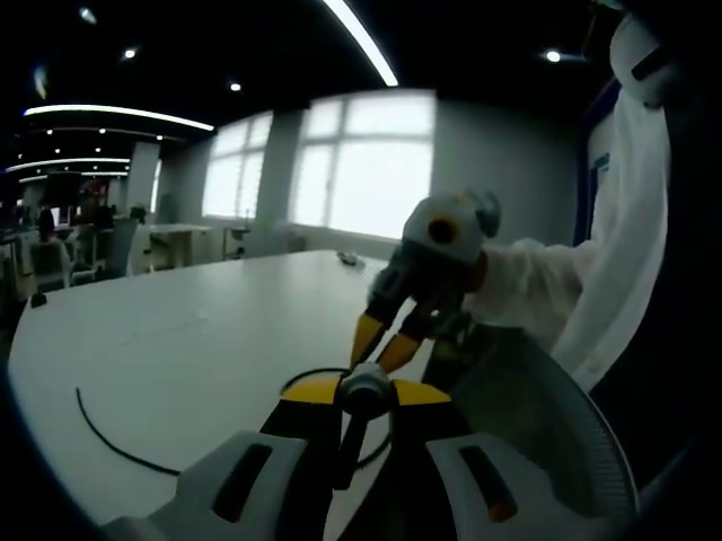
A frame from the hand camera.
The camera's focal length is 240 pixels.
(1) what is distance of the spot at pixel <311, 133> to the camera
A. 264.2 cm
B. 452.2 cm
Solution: A.
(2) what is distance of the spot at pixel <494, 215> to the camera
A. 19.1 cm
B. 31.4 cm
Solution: A.
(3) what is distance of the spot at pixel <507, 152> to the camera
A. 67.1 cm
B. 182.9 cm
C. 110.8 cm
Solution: B.
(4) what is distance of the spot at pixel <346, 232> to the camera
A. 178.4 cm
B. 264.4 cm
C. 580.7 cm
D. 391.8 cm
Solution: B.
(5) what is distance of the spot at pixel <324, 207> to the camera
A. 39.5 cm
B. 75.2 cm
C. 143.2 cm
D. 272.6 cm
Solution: D.
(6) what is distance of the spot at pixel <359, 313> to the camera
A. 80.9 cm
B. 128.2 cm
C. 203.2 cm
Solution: A.
